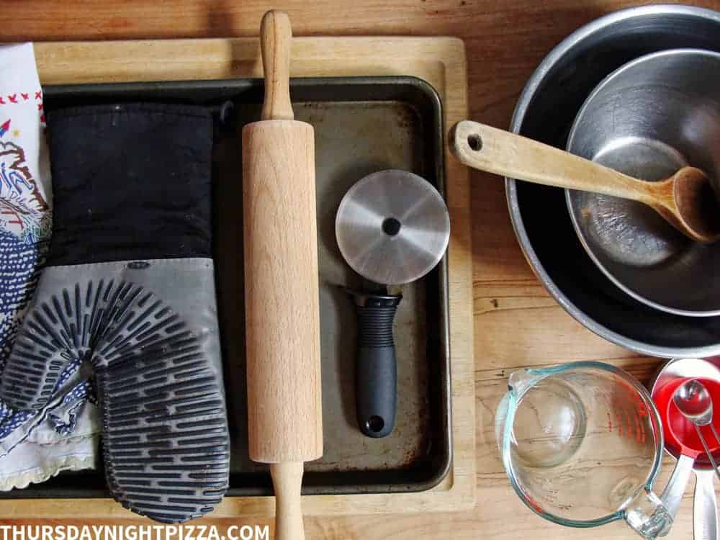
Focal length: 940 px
Q1. how far apart the wooden spoon handle at pixel <539, 162> and the rolling pin handle at pixel <276, 65>
A1. 0.224 m.

Q2. What distance separates the pizza cutter at pixel <387, 260> from the black rubber handle at pixel <376, 363>?
A2. 0.085 m.

Q3. Under 2 m from the camera, the rolling pin handle at pixel <276, 65>? Yes or no?
A3. Yes.

